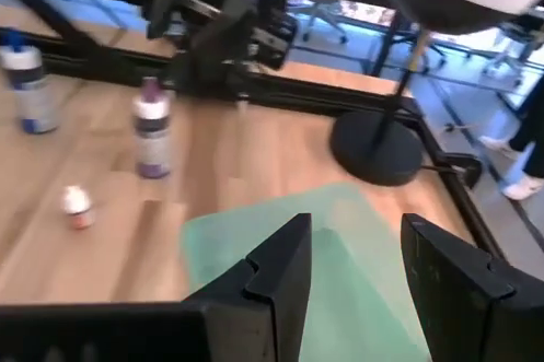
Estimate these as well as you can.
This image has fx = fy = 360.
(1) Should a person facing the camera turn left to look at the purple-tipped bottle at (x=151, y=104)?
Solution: No.
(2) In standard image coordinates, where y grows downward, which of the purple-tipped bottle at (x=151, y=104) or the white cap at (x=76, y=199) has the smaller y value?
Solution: The purple-tipped bottle.
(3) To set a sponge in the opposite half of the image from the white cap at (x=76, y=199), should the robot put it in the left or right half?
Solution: Right.
